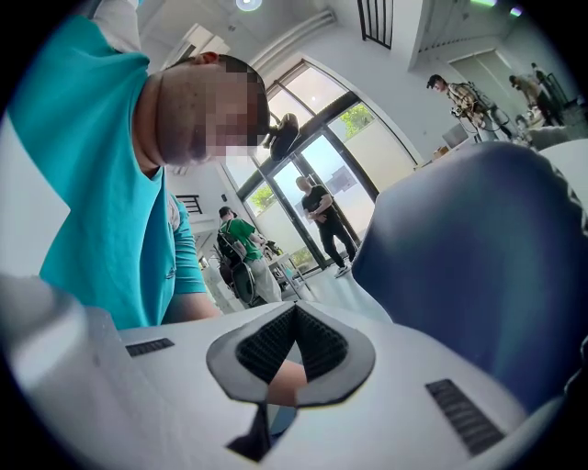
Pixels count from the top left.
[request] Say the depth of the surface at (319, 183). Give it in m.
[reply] 2.588m
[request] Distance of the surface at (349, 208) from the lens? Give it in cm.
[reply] 248.8cm
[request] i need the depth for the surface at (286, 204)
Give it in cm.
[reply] 292.9cm
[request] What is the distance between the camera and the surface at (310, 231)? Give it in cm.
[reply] 287.7cm
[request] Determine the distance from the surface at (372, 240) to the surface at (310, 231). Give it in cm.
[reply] 262.6cm
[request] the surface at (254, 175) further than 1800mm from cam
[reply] yes
